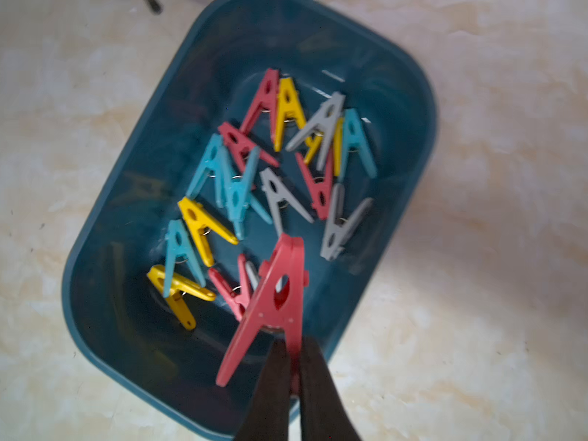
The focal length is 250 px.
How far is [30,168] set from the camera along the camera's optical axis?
0.221 metres

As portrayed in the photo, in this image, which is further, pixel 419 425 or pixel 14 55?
pixel 14 55

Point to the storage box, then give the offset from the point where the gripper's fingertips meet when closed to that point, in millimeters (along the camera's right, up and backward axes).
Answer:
[108, 305], offset (-140, -8, -85)

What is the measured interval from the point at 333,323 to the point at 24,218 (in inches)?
11.18

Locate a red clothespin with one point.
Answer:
(272, 301)

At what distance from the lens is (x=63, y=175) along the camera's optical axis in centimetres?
22.0

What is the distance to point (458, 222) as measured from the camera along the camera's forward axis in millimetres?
213

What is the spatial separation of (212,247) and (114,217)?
0.074 meters

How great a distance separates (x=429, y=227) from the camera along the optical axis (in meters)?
0.212

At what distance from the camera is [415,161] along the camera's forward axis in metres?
0.157

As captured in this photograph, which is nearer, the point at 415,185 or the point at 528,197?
the point at 415,185

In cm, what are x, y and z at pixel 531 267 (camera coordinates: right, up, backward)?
(19.8, -3.7, -20.9)

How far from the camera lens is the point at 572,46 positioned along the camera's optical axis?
0.720 ft

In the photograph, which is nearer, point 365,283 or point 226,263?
point 365,283

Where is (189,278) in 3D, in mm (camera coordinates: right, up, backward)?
(-88, -45, -207)

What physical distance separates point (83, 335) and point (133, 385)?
4.2 centimetres

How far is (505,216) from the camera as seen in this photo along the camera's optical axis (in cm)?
21.3

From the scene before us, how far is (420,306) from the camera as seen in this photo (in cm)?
20.8

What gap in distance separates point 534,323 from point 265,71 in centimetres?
29.8
